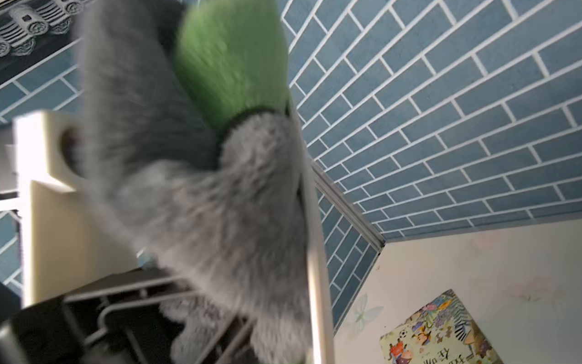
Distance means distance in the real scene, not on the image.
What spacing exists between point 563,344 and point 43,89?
0.923 metres

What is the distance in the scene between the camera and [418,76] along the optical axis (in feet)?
1.659

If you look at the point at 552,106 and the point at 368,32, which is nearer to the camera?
the point at 552,106

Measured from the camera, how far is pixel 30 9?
0.658 meters

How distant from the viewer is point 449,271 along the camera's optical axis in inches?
22.80

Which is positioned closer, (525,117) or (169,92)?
(169,92)

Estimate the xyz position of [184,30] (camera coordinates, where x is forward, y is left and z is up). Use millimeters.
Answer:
(85, 26, 34)

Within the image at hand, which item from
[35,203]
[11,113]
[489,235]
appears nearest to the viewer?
[35,203]

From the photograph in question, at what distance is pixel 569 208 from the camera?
470 mm

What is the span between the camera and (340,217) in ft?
2.852

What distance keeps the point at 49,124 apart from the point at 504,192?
2.071ft

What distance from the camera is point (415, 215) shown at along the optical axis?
738 millimetres

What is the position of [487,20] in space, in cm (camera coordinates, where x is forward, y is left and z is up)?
(39.6, -25.3, 19.1)

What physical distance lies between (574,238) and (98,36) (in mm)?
606

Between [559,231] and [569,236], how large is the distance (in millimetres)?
20

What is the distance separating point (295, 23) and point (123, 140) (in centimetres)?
58.2

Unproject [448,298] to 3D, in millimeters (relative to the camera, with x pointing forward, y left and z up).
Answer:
(529, -297, -203)

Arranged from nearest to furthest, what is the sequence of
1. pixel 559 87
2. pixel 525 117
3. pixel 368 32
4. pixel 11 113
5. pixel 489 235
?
pixel 559 87
pixel 525 117
pixel 368 32
pixel 489 235
pixel 11 113

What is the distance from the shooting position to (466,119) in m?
0.497

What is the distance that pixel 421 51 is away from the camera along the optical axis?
0.477 metres

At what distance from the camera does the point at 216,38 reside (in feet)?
0.267

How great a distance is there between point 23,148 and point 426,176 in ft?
2.077

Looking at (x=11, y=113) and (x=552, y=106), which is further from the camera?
(x=11, y=113)
